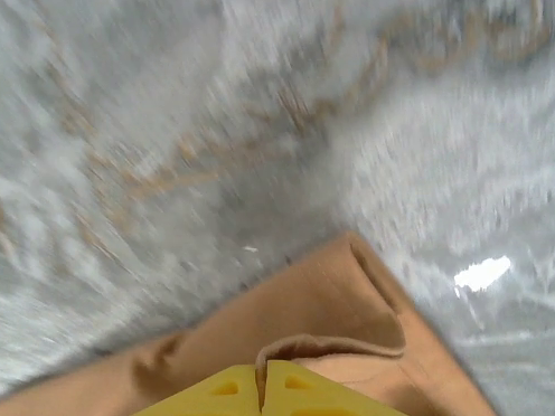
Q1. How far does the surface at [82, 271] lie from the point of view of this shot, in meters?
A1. Roughly 0.155 m from the viewpoint.

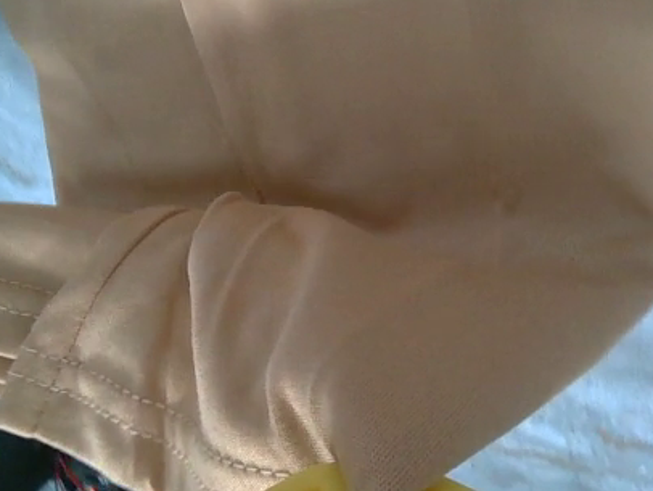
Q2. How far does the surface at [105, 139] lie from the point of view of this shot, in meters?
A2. Roughly 0.230 m from the viewpoint.

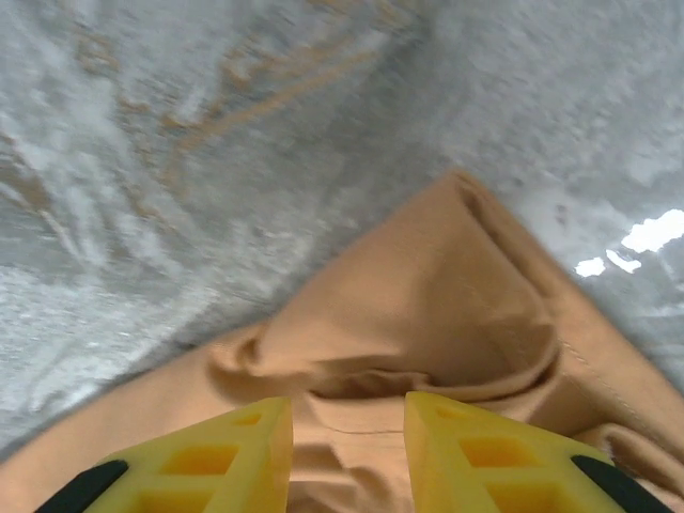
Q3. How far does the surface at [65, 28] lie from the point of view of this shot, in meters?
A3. Roughly 0.104 m from the viewpoint.

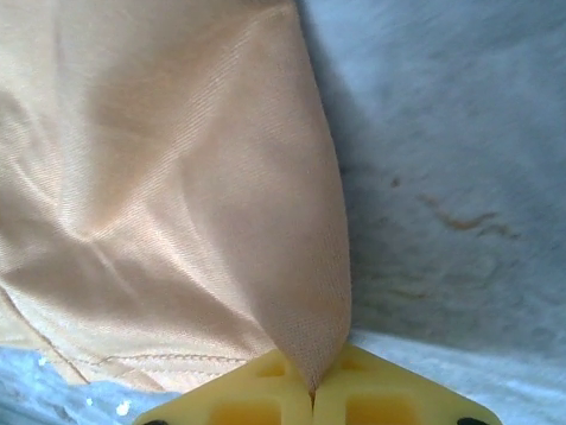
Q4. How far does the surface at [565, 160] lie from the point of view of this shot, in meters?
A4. Roughly 0.060 m from the viewpoint.

